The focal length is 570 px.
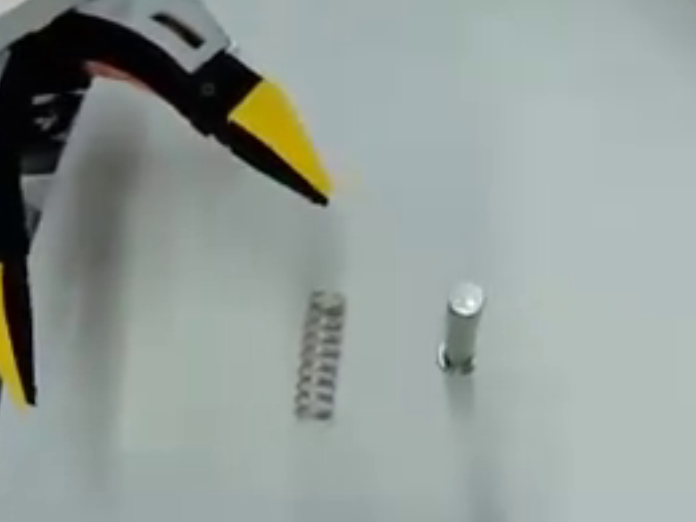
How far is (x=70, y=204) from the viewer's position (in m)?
0.304

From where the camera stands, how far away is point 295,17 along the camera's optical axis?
359 mm

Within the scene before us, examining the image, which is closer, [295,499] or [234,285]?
[295,499]

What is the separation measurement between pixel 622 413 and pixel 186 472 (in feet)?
0.603

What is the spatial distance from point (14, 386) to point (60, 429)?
3.40 inches

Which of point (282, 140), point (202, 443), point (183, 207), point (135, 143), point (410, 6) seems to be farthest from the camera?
point (410, 6)

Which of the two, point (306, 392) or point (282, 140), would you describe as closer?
point (282, 140)

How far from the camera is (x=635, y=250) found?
243mm

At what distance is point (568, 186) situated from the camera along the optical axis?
26.5 cm

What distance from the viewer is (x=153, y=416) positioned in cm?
23.4

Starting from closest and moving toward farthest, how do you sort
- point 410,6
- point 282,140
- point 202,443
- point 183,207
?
1. point 282,140
2. point 202,443
3. point 183,207
4. point 410,6

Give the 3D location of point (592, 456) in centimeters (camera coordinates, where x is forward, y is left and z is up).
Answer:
(19.9, -9.6, -7.6)

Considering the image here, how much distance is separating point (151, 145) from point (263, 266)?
117 millimetres

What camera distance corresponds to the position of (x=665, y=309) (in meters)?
0.226

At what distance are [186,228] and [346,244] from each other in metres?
0.084

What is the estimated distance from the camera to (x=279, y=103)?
0.653 feet

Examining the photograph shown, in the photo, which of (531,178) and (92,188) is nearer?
(531,178)

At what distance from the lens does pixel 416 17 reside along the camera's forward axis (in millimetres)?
345

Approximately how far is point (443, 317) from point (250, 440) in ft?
0.315

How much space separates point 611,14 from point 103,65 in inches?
12.37

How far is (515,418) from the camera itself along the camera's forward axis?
0.695ft

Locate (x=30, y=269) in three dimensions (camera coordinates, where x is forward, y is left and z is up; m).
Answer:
(0.287, 0.181, 0.003)

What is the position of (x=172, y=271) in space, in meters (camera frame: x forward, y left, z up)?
(0.269, 0.086, -0.003)
